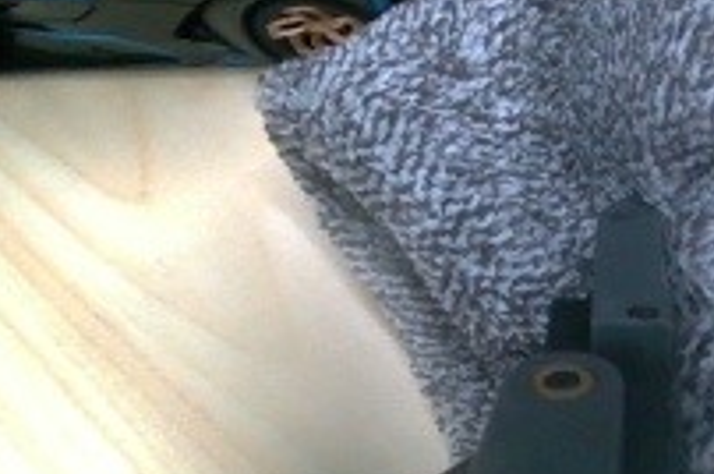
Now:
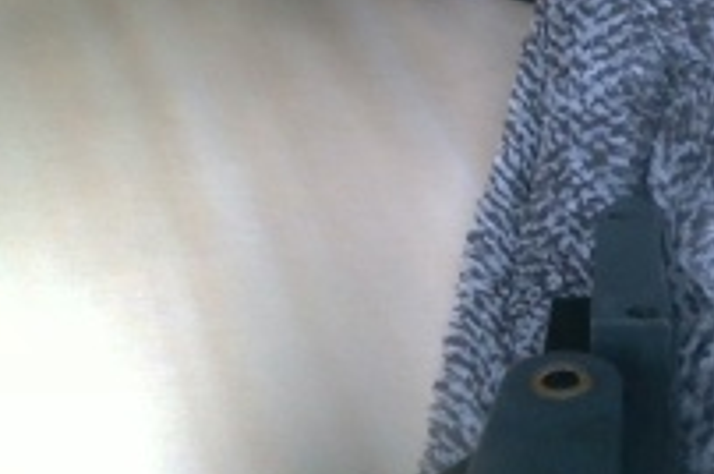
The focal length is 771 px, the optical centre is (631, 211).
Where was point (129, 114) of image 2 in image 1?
out of view
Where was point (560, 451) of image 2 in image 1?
on the gripper
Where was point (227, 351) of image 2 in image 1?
out of view
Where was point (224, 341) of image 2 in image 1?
out of view
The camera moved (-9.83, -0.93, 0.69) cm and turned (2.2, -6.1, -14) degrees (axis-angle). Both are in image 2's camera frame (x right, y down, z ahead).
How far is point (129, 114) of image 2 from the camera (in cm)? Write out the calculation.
Match in image 1: out of view, so can't triangulate
Estimated depth ≈ 14.6 cm
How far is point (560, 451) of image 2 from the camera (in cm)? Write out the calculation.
Match in image 1: it moves with the camera, so can't triangulate
Estimated depth ≈ 6.2 cm
